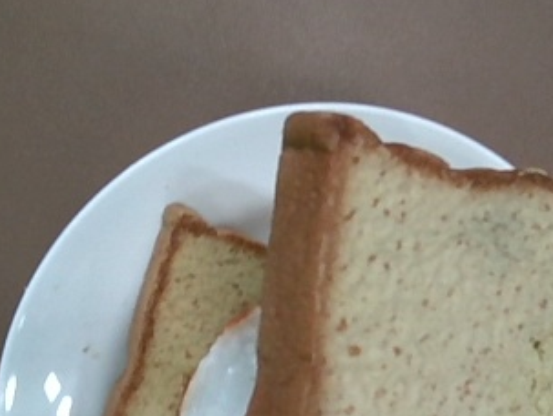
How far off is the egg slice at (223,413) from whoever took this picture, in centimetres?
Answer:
24.1 cm
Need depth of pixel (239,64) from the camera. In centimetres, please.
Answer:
27.1 cm
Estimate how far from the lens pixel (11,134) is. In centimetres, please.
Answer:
26.3 cm
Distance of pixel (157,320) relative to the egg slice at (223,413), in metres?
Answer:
0.040 m
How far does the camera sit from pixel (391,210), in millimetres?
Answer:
153 mm
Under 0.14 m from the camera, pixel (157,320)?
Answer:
Nope
